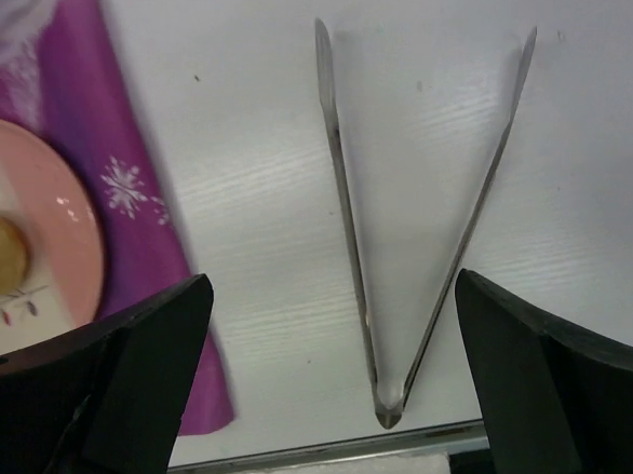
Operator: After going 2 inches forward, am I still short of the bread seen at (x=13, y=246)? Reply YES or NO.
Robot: YES
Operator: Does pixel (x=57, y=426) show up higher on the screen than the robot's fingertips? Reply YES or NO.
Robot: NO
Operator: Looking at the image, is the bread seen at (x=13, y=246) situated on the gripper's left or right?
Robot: left
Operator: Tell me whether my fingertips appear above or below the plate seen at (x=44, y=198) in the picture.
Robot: below
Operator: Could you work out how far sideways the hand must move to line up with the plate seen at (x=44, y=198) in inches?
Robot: left: 8.9 inches
